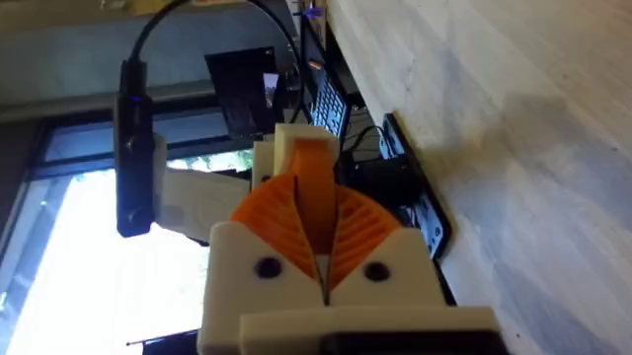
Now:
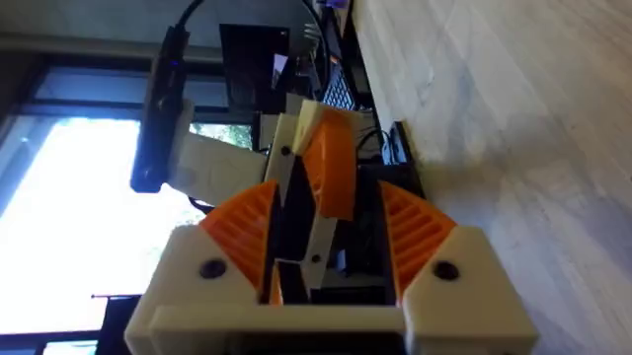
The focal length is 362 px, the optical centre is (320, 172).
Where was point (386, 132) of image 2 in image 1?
[380, 126]
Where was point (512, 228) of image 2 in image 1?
[524, 200]
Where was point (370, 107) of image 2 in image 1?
[363, 106]
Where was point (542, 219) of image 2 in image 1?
[554, 184]
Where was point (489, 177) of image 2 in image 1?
[489, 150]
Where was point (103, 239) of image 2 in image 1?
[132, 286]
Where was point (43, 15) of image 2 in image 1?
[39, 81]
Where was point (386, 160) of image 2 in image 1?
[385, 154]
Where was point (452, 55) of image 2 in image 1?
[428, 33]
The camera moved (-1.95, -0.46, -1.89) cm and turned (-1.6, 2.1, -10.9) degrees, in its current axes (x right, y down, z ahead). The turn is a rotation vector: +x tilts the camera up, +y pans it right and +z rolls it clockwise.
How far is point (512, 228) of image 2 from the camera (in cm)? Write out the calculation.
Match in image 1: (524, 200)
Lens distortion: small
Without the rotation = (524, 200) rotated by (1.6, -2.1, 10.9) degrees = (499, 225)
Shift in x = 499 - 512 = -13 px
Pixels from centre = 499 - 320 = 179 px
Depth = (focal length * move right - pixels from centre * move ahead) / shift = (362 * (-1.95) - 179 * (-1.89)) / (-13) = (-705.9 - (-338.31)) / (-13) = -367.59 / (-13) = 28.3 cm
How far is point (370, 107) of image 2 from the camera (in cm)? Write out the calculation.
Match in image 1: (363, 106)
Lens distortion: small
Without the rotation = (363, 106) rotated by (1.6, -2.1, 10.9) degrees = (363, 104)
Shift in x = 363 - 370 = -7 px, too small to triangulate
Depth by eye ~ 74.2 cm
